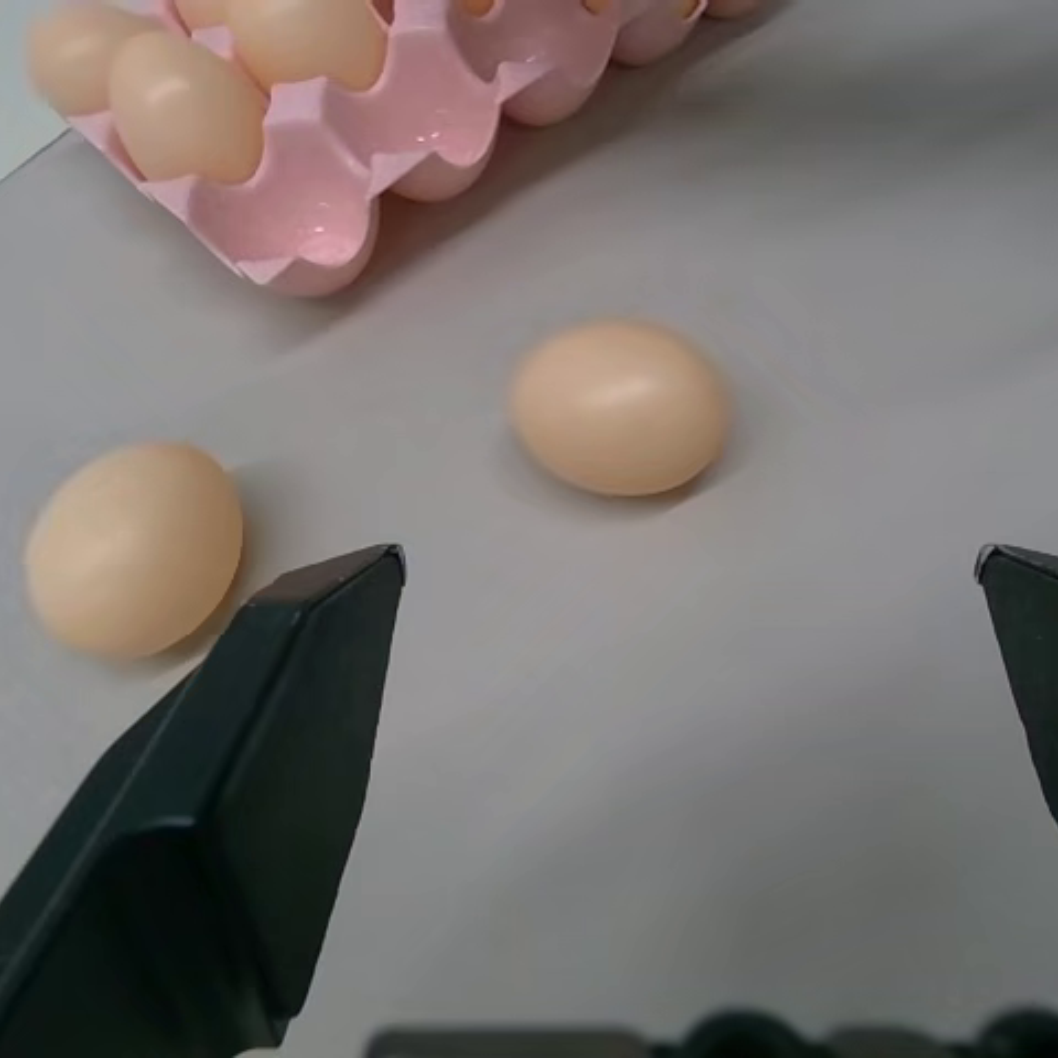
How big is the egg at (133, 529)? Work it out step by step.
Actual size ≈ 4.5 cm
Endpoints: (133, 448), (133, 657)
Apparent size = 657 - 448 = 209 px
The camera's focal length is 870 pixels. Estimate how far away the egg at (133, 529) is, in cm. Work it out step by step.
Depth = focal length × actual size / apparent size = 870 × 4.5 / 209 = 18.7 cm
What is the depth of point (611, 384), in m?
0.18
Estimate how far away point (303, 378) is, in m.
0.23
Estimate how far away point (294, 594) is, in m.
0.08
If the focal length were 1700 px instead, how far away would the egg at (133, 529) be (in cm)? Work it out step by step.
Depth = focal length × actual size / apparent size = 1700 × 4.5 / 209 = 36.6 cm
